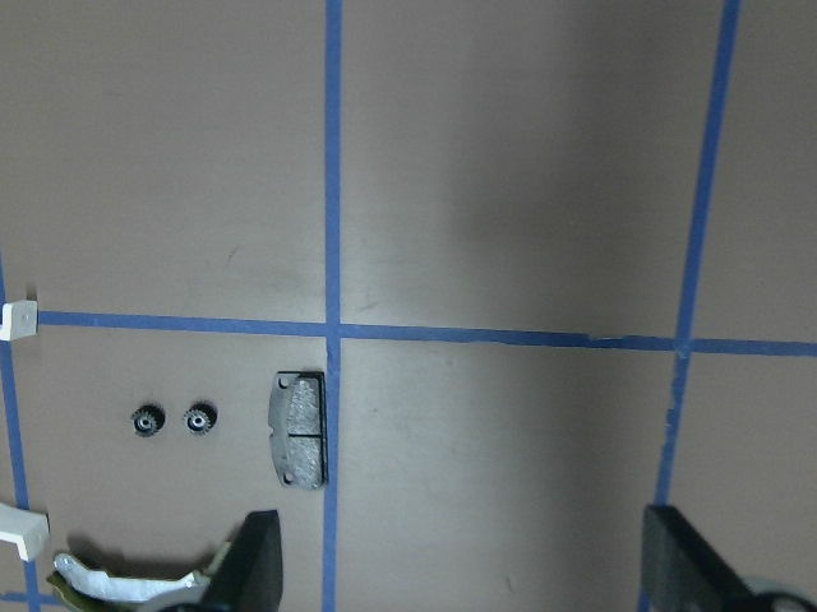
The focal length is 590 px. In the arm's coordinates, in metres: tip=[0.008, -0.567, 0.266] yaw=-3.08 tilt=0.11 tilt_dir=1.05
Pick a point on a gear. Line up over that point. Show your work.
Gear: at (148, 420)
Spot straight below the gripper: (452, 312)
Gap right in the image ≈ -0.227 m
Gap up in the image ≈ -0.082 m
Image right, in the arm's axes = (cos(yaw), sin(yaw)) = (cos(-3.08), sin(-3.08)) = (-0.998, -0.062)
Image up, in the arm's axes = (-sin(yaw), cos(yaw)) = (0.062, -0.998)
Move = gap right * image right + gap up * image up = -0.227 * (-0.998, -0.062) + (-0.082) * (0.062, -0.998) = (0.221, 0.096) m
New position = tip + move = (0.008, -0.567) + (0.221, 0.096) = (0.229, -0.471) m
Length of the move = sqrt(0.221^2 + 0.096^2) = 0.241 m
Lined up before the move (within 0.02 m)? 0.241 >= 0.02, so no
